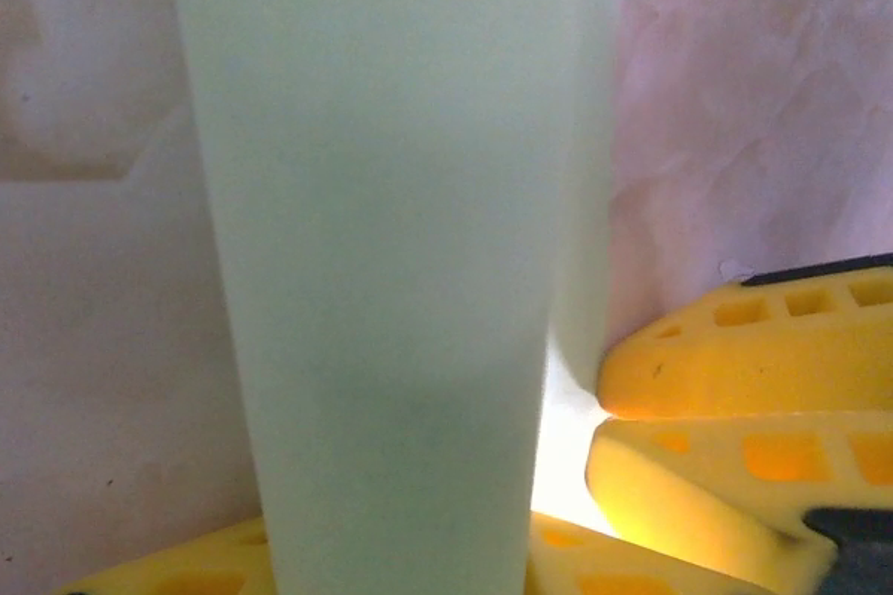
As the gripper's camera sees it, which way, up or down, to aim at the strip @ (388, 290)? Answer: up
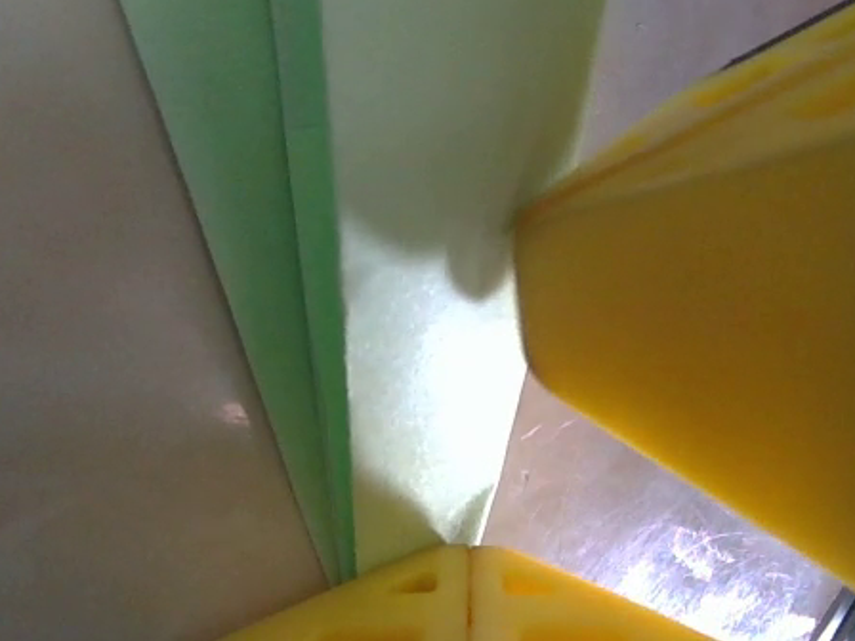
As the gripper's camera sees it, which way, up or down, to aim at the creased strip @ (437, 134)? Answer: up
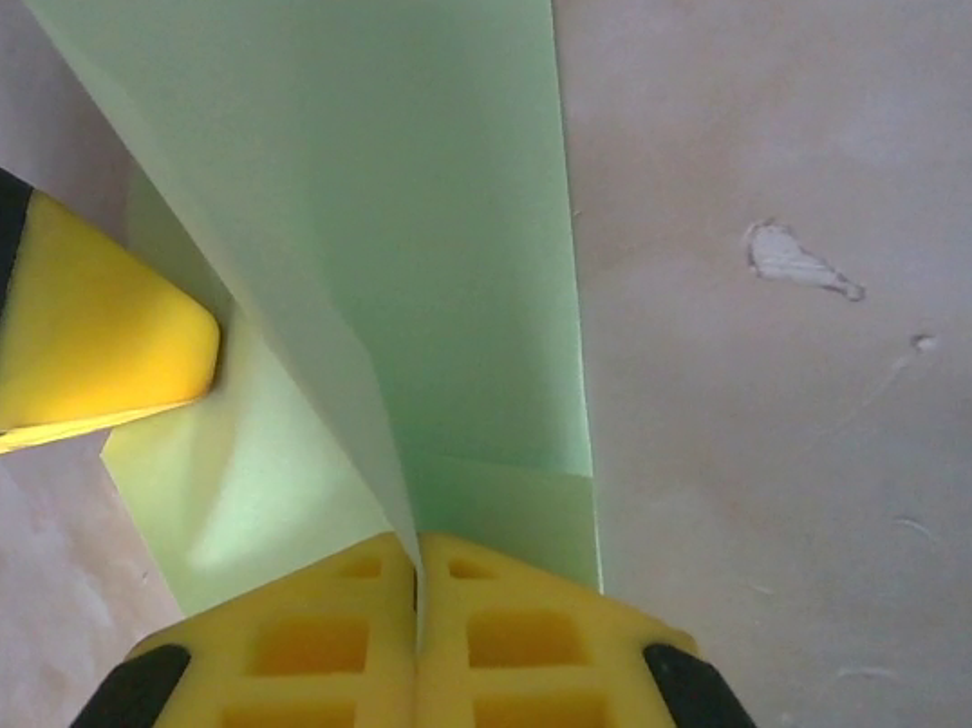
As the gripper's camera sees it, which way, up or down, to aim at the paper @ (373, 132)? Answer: up
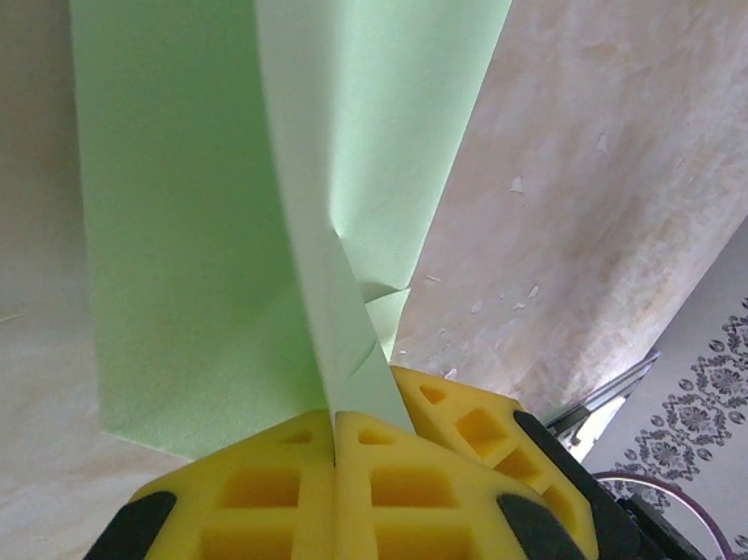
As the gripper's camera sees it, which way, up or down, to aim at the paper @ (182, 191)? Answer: up
